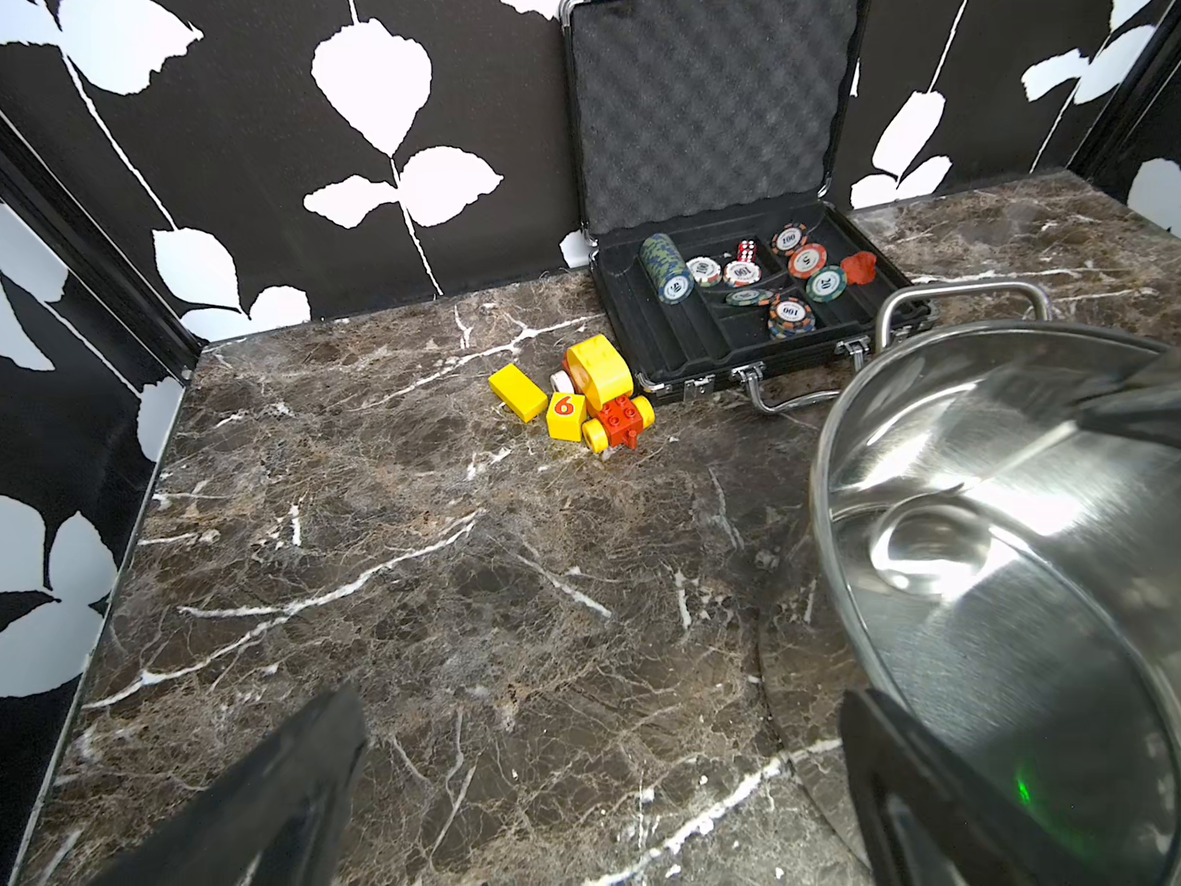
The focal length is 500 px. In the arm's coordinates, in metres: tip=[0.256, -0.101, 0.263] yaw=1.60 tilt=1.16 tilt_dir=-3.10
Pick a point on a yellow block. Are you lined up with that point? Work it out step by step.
Yellow block: at (519, 392)
Going straight down, the gripper lands at: (617, 818)
Offset right in the picture ≈ -0.083 m
Offset up in the picture ≈ 0.303 m
Picture right, in the arm's axes = (cos(yaw), sin(yaw)) = (cos(1.60), sin(1.60)) = (-0.029, 1.000)
Picture up, in the arm's axes = (-sin(yaw), cos(yaw)) = (-1.000, -0.029)
Move = offset right * picture right + offset up * picture up = -0.083 * (-0.029, 1.000) + 0.303 * (-1.000, -0.029) = (-0.301, -0.092) m
New position = tip + move = (0.256, -0.101) + (-0.301, -0.092) = (-0.045, -0.193) m
Distance to move = sqrt((-0.301)^2 + (-0.092)^2) = 0.315 m
Lined up (within 0.02 m)? 0.315 >= 0.02, so no
